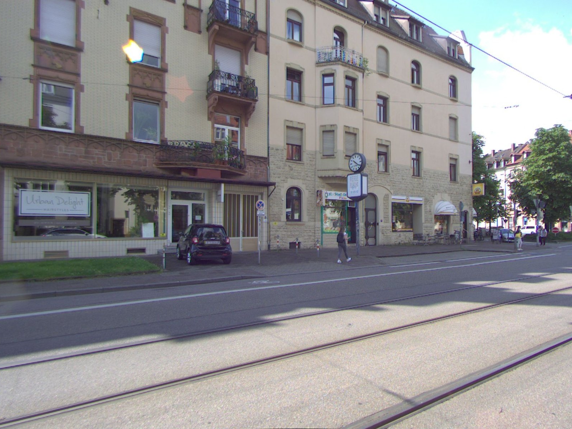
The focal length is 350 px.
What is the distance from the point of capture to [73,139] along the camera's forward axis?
15.2 meters

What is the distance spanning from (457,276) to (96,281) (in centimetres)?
1022

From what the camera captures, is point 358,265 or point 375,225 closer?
point 358,265

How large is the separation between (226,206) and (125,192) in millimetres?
6546

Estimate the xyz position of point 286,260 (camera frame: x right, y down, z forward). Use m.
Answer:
(0.06, 1.84, 14.60)

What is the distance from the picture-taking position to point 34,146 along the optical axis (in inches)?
572

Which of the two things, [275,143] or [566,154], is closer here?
[275,143]

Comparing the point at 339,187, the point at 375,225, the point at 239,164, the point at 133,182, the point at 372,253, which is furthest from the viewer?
the point at 375,225

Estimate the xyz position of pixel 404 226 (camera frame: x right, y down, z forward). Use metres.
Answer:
(9.17, 0.92, 26.71)

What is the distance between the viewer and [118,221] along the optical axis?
68.8 feet

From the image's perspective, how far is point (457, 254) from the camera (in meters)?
19.4

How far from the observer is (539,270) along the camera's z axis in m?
11.3

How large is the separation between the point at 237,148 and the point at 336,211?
28.9 ft

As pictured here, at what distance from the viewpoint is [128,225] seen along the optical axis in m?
19.1

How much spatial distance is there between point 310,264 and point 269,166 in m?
7.71

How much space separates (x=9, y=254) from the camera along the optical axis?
13995 millimetres

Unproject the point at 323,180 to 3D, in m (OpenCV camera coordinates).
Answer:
(2.37, -2.06, 22.13)

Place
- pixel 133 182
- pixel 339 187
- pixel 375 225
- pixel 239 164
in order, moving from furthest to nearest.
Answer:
pixel 375 225, pixel 339 187, pixel 239 164, pixel 133 182

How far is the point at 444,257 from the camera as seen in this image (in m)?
18.4

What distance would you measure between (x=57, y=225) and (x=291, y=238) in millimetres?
11972

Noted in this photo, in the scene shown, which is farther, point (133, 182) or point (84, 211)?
point (133, 182)

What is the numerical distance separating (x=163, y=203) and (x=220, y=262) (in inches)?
217

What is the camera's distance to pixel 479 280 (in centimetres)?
926
